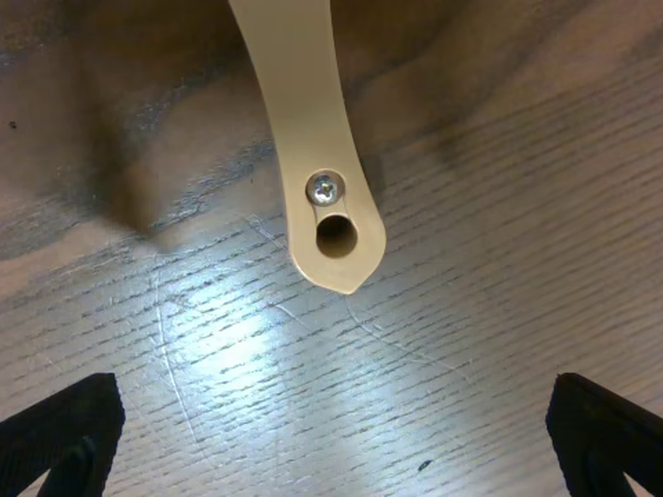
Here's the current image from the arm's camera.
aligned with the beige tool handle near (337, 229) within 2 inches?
yep
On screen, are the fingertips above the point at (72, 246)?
Nope.
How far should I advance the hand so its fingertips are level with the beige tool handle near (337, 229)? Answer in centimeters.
Still 3.5 centimeters.
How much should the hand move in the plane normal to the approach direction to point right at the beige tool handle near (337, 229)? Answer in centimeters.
Shift 0.1 centimeters right and 2.7 centimeters up.
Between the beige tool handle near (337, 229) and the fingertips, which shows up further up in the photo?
The beige tool handle near (337, 229) is further up in the photo.
